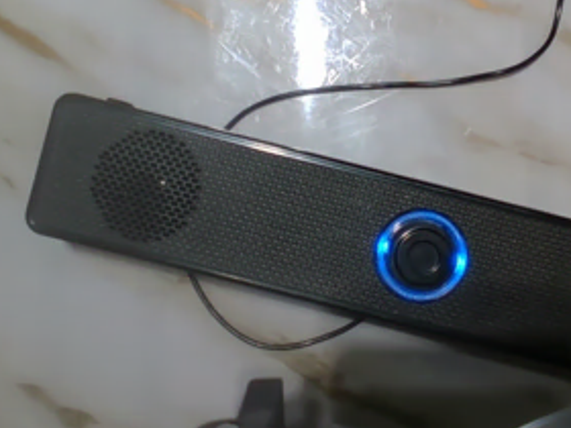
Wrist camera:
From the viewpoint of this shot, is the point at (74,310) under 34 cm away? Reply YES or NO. NO
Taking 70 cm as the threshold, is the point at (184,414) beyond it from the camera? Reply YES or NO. NO
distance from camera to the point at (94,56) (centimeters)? Roughly 42.7 cm
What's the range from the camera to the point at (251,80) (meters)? Roughly 0.424 m
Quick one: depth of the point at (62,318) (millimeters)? Roughly 433 mm
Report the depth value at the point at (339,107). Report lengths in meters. Roughly 0.423 m
